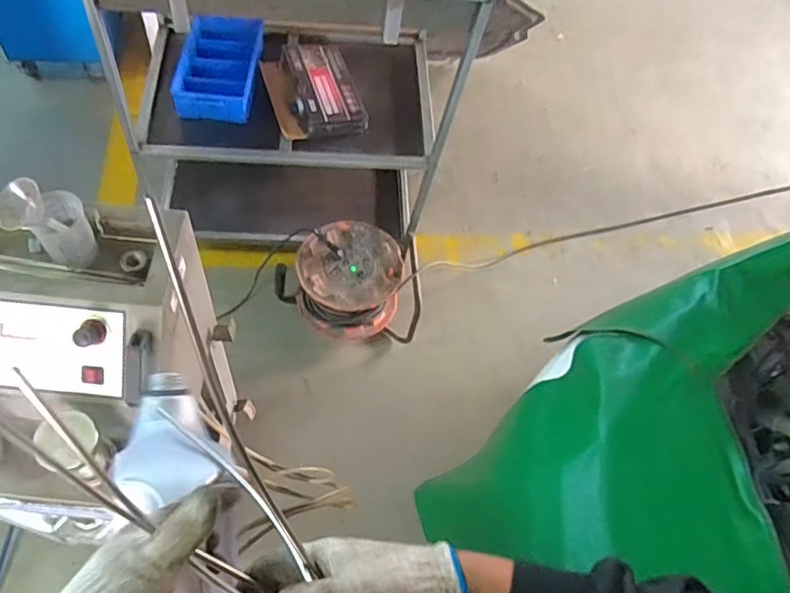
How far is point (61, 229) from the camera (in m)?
0.799
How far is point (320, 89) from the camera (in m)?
1.575
